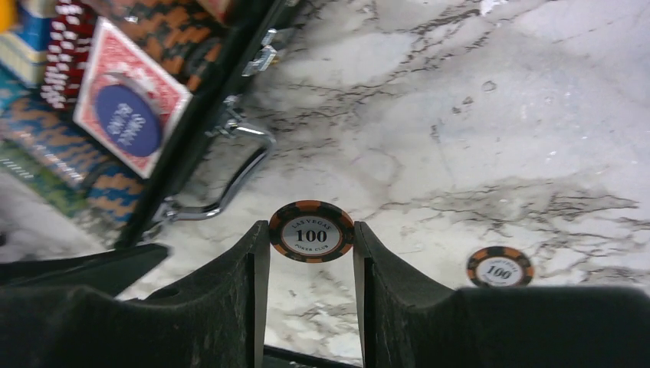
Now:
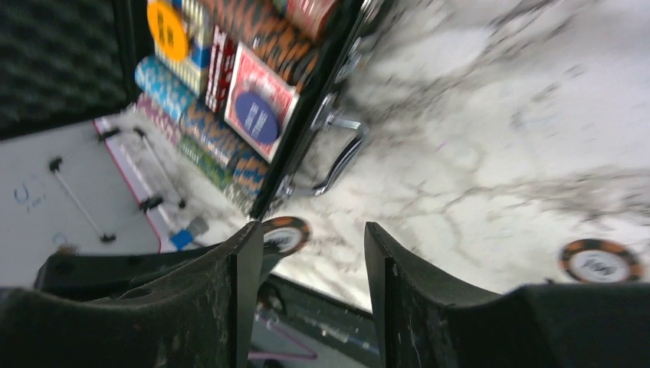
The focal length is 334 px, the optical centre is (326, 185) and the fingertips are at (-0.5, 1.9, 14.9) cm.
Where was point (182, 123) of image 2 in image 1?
[4, 125]
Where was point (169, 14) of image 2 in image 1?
out of view
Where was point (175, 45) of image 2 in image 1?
out of view
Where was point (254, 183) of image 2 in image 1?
[123, 207]
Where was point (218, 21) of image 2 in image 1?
out of view
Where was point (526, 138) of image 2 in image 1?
[442, 150]
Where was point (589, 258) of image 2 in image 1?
[492, 265]
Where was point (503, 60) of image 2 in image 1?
[425, 69]
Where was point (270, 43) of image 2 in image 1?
[153, 21]
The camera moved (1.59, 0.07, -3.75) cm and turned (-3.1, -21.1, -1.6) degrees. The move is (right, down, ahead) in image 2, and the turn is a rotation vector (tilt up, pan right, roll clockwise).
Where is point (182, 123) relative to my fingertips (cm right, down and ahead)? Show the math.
In image 1: (4, 125)
Lens distortion: small
Corrected for the turn = (4, 125) rotated by (3.1, 21.1, 1.6) degrees = (185, 116)
Parallax in y = 116 − 123 = -7 px, too small to triangulate
Depth by eye ≈ 33.3 cm
Right of the camera ≈ -14.5 cm
Down from the camera ≈ -6.3 cm
From the fingertips = (right, down, depth) − fingertips = (-14.5, -6.3, 33.3) − (-0.5, 1.9, 14.9) = (-14.0, -8.2, 18.4) cm
Between the fingers? no
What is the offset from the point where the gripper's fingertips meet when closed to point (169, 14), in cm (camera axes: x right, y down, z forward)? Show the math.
In image 1: out of view, so can't triangulate
Depth by eye ≈ 26.0 cm
Right of the camera ≈ -12.4 cm
Down from the camera ≈ -13.6 cm
From the fingertips = (right, down, depth) − fingertips = (-12.4, -13.6, 26.0) − (-0.5, 1.9, 14.9) = (-11.9, -15.5, 11.1) cm
Between the fingers? no
